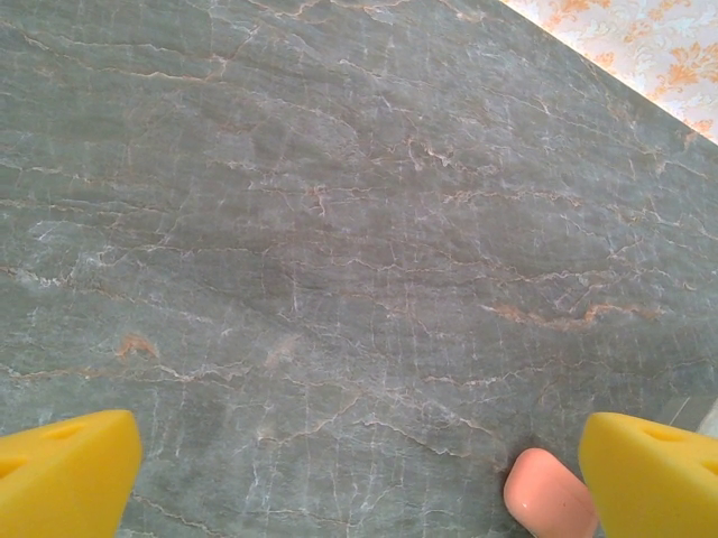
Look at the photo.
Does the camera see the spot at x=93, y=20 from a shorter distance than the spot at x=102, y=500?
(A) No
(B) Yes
A
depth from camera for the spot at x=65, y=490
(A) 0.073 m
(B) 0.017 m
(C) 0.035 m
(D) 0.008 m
A
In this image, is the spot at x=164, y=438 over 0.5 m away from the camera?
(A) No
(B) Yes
A
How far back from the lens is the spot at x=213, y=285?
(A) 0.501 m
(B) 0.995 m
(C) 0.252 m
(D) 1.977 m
C
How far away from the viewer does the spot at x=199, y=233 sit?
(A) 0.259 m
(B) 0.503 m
A
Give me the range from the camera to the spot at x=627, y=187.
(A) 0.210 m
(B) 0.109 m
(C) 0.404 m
C
